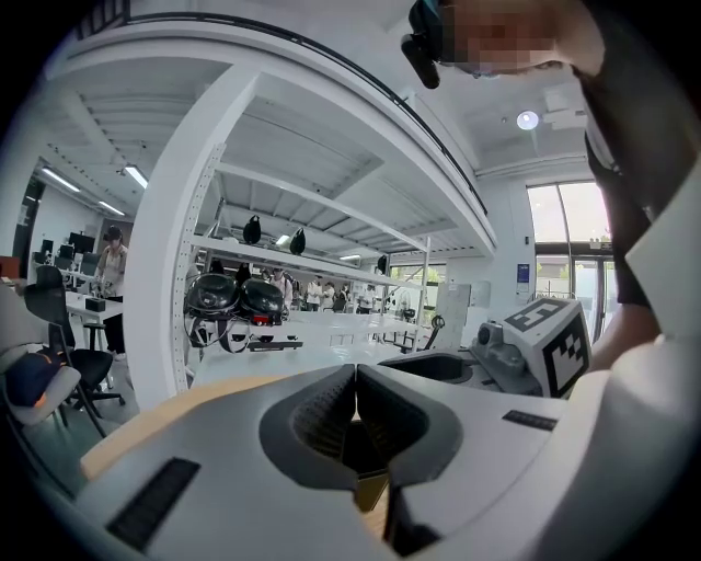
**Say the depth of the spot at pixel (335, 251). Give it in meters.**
4.70 m

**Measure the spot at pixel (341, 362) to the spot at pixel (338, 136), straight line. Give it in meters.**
2.26 m

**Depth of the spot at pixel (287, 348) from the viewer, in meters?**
1.49 m

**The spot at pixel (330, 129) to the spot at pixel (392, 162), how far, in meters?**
0.73 m

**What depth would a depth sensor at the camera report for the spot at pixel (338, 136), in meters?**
1.40 m

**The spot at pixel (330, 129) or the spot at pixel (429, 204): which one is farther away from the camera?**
The spot at pixel (429, 204)

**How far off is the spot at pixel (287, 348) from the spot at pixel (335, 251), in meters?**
3.57 m

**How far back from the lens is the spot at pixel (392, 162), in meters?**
1.41 m

